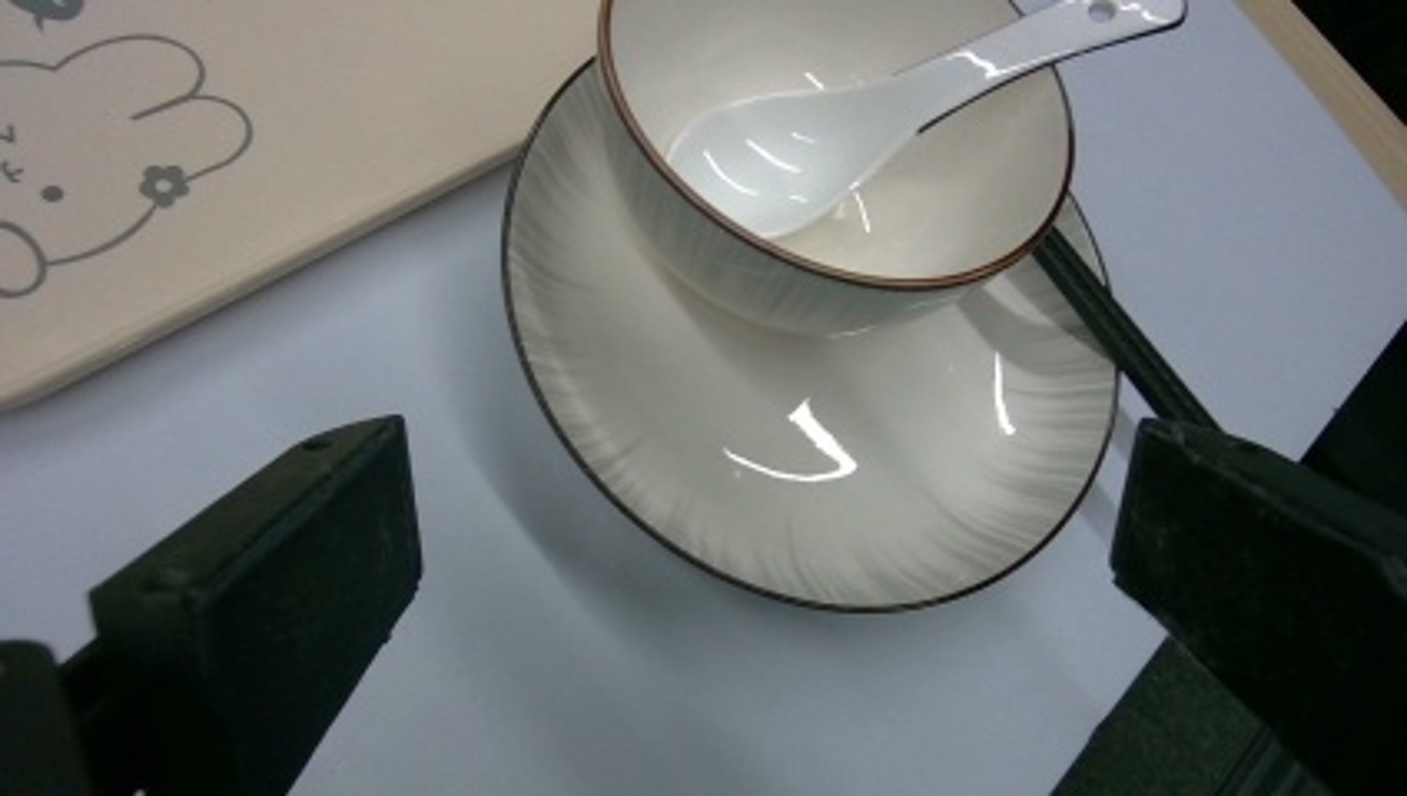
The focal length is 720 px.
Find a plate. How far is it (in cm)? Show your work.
Pixel: (857, 469)
Edge pixels: (506, 253), (1073, 506)
Size in pixels = sqrt((1073 - 506)^2 + (506 - 253)^2) = 621 px
Actual size: about 16.5 cm
Depth = focal length * actual size / size in pixels = 720 * 16.5 / 621 = 19.1 cm
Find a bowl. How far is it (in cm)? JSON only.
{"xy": [950, 213], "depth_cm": 20.8}
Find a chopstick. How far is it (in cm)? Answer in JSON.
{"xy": [1086, 293], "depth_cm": 21.6}
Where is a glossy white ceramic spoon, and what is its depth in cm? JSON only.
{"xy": [778, 154], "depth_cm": 20.2}
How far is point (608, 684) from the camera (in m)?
0.18
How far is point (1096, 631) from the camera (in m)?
0.22
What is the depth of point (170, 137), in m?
0.19
